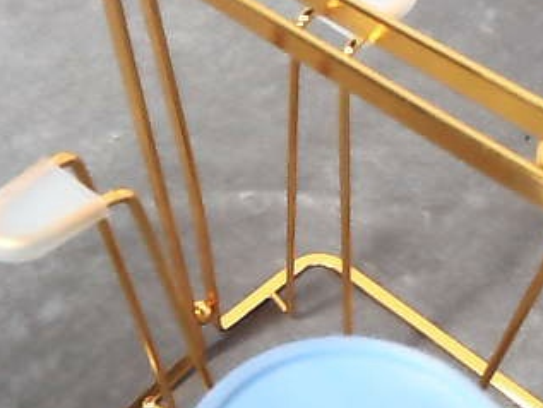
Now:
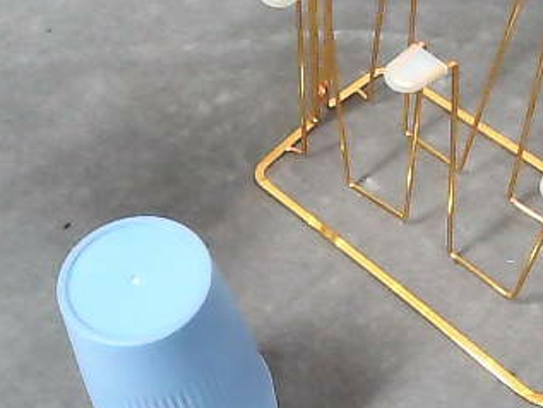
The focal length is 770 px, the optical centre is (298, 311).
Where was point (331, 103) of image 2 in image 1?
[225, 323]
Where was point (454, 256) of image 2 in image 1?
out of view
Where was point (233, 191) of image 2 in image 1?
out of view
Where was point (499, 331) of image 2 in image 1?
out of view
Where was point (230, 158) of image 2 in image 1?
out of view
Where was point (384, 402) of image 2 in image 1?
out of view
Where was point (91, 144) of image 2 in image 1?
out of view
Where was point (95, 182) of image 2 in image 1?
out of view
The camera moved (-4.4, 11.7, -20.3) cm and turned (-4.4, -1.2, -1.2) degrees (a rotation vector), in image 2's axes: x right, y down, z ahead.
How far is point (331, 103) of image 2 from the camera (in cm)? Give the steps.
Match in image 1: (225, 323)
Lens distortion: small
Without the rotation = (225, 323) rotated by (4.4, 1.2, 1.2) degrees = (242, 262)
Disparity in y = 262 − 103 = 159 px
Pixels from centre = 262 − 311 = -49 px
Depth = (focal length × move down − pixels from centre × move ahead) / disparity = (770 × 11.7 − (-49) × (-20.3)) / 159 = (9009 − 994.7) / 159 = 8014.3 / 159 = 50.4 cm
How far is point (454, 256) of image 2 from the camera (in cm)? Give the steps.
Match in image 1: out of view, so can't triangulate
Estimated depth ≈ 44.3 cm
